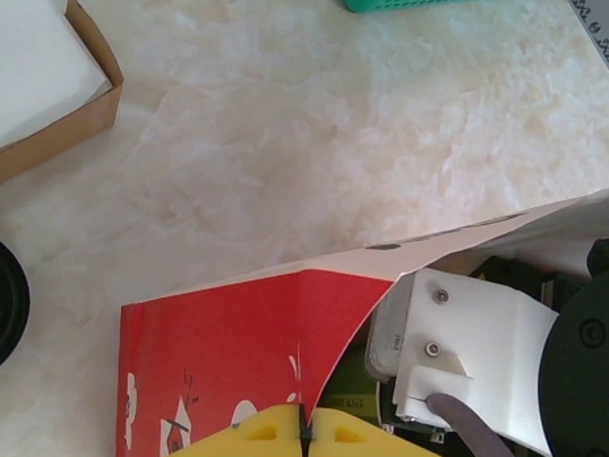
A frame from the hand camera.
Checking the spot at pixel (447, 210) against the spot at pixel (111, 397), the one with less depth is the spot at pixel (111, 397).
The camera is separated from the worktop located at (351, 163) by 42.7cm.
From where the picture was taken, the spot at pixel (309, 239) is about 39.6cm away.
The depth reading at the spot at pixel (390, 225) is 43.1cm.
